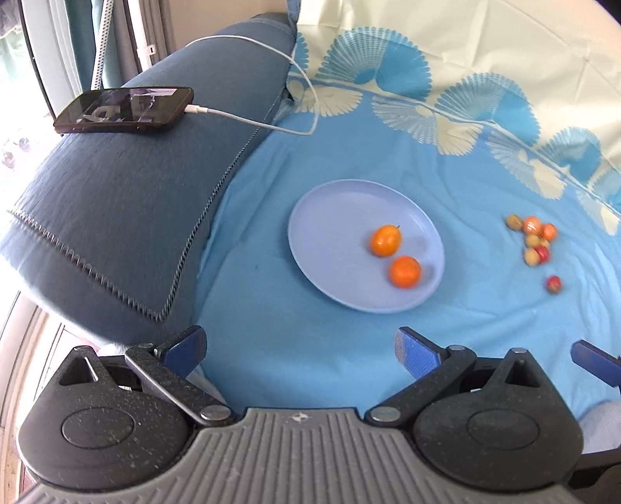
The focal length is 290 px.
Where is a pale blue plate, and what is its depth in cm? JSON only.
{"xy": [330, 232], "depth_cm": 35.0}
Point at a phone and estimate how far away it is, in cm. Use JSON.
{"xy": [124, 109], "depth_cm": 21.7}
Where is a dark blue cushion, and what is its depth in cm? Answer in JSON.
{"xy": [128, 202], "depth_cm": 20.1}
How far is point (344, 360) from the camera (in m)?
0.268
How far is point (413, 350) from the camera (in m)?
0.112
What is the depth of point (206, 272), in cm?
31.4
